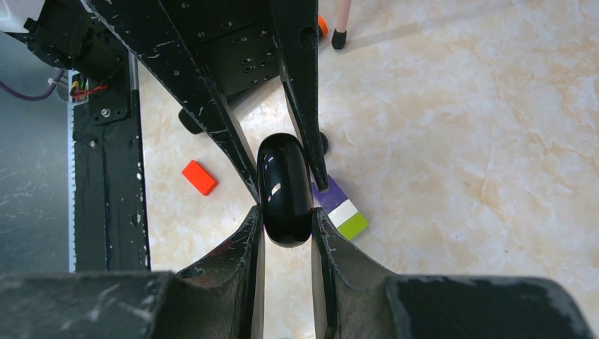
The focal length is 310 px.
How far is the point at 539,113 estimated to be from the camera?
0.372m

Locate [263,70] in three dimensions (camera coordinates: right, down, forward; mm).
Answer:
(-21, -59, 178)

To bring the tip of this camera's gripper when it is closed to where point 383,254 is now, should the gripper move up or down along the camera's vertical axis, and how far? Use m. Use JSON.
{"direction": "down", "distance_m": 0.082}

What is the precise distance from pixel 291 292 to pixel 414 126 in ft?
1.088

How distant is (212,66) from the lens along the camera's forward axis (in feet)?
0.519

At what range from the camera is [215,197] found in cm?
43.3

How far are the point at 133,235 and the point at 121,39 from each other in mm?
405

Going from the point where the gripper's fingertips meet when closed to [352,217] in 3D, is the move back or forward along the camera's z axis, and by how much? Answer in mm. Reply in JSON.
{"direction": "forward", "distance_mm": 212}

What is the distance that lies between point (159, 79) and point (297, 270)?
96 mm

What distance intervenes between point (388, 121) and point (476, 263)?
0.203 metres

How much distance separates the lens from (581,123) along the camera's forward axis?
0.361m

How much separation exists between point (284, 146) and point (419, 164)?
0.296 m

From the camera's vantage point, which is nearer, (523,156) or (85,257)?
(523,156)

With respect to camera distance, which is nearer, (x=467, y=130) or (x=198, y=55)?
(x=198, y=55)

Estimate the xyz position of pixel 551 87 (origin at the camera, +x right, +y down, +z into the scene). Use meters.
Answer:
(0.312, -0.104, 0.375)

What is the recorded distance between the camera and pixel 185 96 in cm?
13.1

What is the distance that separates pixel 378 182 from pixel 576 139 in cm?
23.5

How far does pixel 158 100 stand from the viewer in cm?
48.1

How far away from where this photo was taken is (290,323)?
376 mm

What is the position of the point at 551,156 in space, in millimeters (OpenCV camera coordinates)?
(301, -18, 361)

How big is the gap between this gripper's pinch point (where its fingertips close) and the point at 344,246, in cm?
5.6

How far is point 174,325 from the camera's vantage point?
32 millimetres

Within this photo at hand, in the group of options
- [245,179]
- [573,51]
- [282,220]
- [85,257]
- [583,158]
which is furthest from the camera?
[85,257]

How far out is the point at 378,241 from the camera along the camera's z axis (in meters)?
0.381

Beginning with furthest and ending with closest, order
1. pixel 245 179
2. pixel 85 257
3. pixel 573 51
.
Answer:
pixel 85 257, pixel 573 51, pixel 245 179

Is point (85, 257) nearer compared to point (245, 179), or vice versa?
point (245, 179)

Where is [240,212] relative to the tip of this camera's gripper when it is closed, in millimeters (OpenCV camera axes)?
(-78, 36, 272)
